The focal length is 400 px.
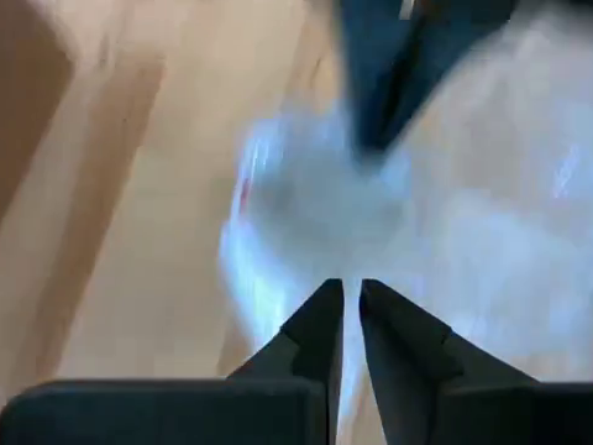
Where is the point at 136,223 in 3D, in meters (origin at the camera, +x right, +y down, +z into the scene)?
(-0.103, 0.000, 0.262)

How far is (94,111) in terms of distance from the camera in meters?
0.270

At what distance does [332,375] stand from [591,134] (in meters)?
0.373

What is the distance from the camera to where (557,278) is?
0.299 metres

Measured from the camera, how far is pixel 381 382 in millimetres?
83

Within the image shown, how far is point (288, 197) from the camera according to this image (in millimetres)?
281

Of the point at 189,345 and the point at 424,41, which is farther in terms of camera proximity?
the point at 189,345

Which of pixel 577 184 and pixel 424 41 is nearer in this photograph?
pixel 424 41

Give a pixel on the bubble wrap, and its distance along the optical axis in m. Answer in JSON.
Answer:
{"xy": [337, 221], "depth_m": 0.284}

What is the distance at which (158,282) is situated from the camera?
0.848ft

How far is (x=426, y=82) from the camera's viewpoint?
0.578ft

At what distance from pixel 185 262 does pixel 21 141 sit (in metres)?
0.123

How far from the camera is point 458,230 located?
29.5 centimetres

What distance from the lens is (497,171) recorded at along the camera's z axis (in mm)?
308

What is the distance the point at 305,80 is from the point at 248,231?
12.0 centimetres

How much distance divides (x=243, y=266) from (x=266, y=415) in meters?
0.237

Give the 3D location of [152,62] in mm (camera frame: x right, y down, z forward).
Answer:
(-99, -111, 282)
